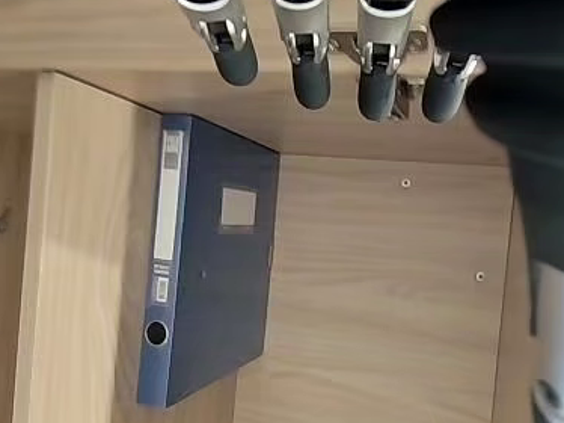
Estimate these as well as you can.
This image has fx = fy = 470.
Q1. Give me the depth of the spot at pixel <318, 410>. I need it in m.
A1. 0.652 metres

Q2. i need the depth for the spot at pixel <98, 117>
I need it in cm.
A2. 41.1 centimetres

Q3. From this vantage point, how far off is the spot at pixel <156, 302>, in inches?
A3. 18.6 inches

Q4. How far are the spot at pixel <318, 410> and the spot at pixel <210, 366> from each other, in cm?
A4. 19.6 centimetres

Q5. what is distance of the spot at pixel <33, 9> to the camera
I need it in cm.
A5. 32.7 centimetres

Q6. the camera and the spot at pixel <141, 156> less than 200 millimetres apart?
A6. no

